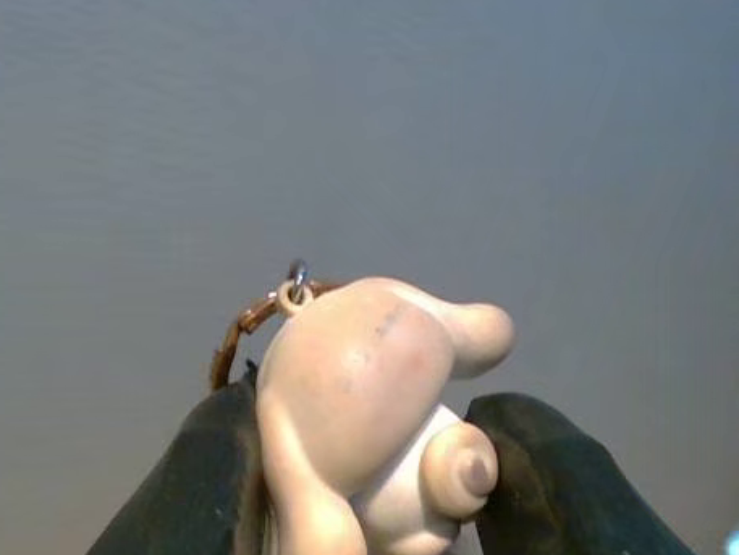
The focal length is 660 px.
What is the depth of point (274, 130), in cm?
20.6
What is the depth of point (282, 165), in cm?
21.2
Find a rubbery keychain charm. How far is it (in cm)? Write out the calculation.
Position in the image: (364, 432)
Edge pixels: (261, 433), (496, 460)
Apparent span = sqrt((496 - 261)^2 + (460 - 433)^2) = 237 px
Real span ≈ 3.0 cm
Depth = focal length * real span / apparent span = 660 * 3.0 / 237 = 8.4 cm
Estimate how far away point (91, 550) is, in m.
0.066
